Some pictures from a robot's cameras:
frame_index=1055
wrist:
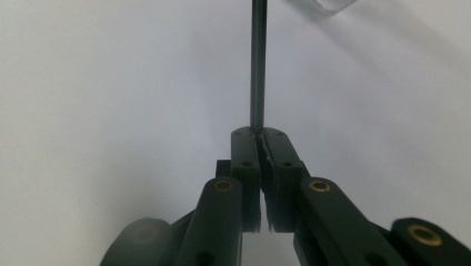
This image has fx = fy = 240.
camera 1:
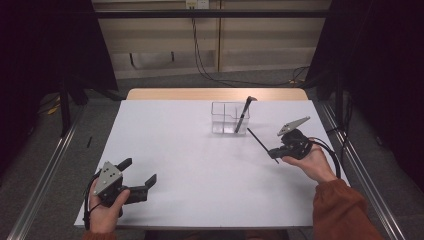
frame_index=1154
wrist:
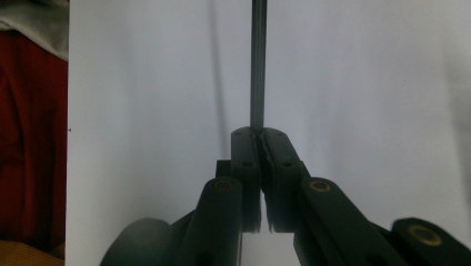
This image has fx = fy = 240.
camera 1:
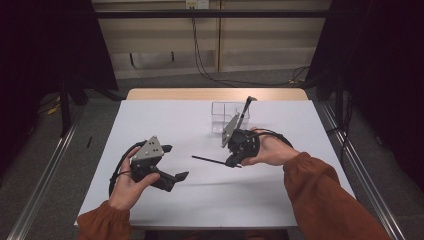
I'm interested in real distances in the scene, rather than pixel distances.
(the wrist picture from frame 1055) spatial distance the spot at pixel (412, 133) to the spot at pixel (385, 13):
97mm
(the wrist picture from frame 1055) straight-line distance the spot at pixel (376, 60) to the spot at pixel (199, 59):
130mm
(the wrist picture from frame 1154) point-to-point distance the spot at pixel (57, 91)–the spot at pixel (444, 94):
356mm
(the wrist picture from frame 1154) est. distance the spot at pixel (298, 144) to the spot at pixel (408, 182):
87mm
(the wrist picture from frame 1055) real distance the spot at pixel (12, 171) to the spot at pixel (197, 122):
130mm
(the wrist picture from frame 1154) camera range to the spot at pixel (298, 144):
186mm
